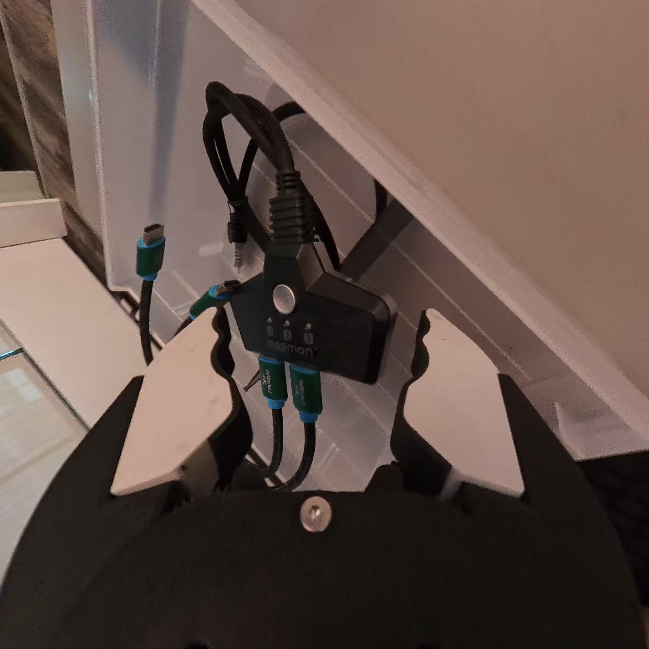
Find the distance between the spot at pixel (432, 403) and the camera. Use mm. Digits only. 76
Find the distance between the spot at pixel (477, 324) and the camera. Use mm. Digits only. 181
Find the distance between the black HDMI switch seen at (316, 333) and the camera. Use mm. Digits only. 125
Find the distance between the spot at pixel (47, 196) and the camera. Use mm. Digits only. 2466
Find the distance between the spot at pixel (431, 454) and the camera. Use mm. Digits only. 64
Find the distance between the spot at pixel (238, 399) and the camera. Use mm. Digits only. 77
